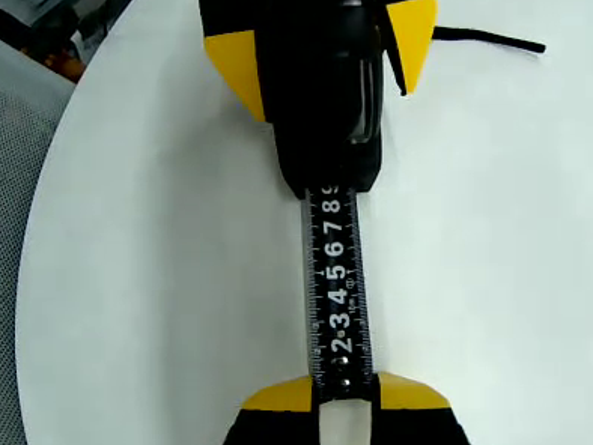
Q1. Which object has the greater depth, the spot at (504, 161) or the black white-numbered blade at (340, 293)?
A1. The spot at (504, 161)

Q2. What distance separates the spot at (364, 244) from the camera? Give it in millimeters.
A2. 142 millimetres

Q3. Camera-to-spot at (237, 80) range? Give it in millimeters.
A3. 123 millimetres

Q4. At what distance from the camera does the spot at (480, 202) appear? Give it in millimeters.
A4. 137 millimetres

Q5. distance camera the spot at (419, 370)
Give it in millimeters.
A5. 117 millimetres

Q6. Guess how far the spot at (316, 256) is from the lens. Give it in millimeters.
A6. 128 millimetres

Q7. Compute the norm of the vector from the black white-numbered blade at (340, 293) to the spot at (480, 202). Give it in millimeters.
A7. 84 millimetres

